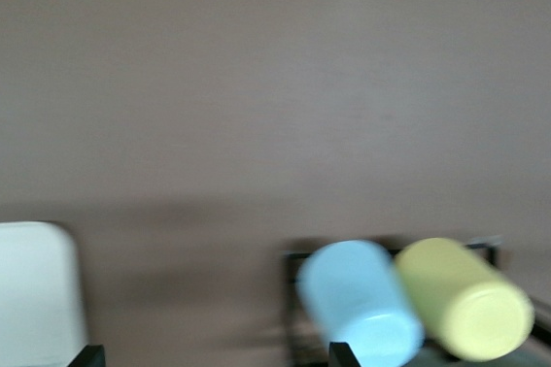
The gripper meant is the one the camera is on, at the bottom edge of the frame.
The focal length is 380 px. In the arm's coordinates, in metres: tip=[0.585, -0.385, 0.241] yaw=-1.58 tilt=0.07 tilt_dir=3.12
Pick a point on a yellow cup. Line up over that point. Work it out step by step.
Yellow cup: at (476, 313)
Where the gripper would land: (233, 231)
Gap right in the picture ≈ 0.163 m
Gap up in the picture ≈ -0.021 m
Picture right, in the arm's axes = (cos(yaw), sin(yaw)) = (cos(-1.58), sin(-1.58)) = (-0.009, -1.000)
Picture up, in the arm's axes = (-sin(yaw), cos(yaw)) = (1.000, -0.009)
Move = gap right × picture right + gap up × picture up = 0.163 × (-0.009, -1.000) + (-0.021) × (1.000, -0.009) = (-0.022, -0.163) m
Target = tip + move = (0.585, -0.385) + (-0.022, -0.163) = (0.563, -0.548) m
Length of the move = √((-0.022)² + (-0.163)²) = 0.164 m
Lined up to begin with (within 0.02 m)? 0.164 ≥ 0.02, so no
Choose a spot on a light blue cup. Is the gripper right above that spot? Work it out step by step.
Light blue cup: at (351, 293)
Where the gripper would land: (233, 231)
Gap right in the picture ≈ 0.086 m
Gap up in the picture ≈ -0.015 m
Picture right, in the arm's axes = (cos(yaw), sin(yaw)) = (cos(-1.58), sin(-1.58)) = (-0.009, -1.000)
Picture up, in the arm's axes = (-sin(yaw), cos(yaw)) = (1.000, -0.009)
Move = gap right × picture right + gap up × picture up = 0.086 × (-0.009, -1.000) + (-0.015) × (1.000, -0.009) = (-0.016, -0.086) m
Target = tip + move = (0.585, -0.385) + (-0.016, -0.086) = (0.569, -0.471) m
Length of the move = √((-0.016)² + (-0.086)²) = 0.087 m
Lined up (within 0.02 m)? 0.087 ≥ 0.02, so no
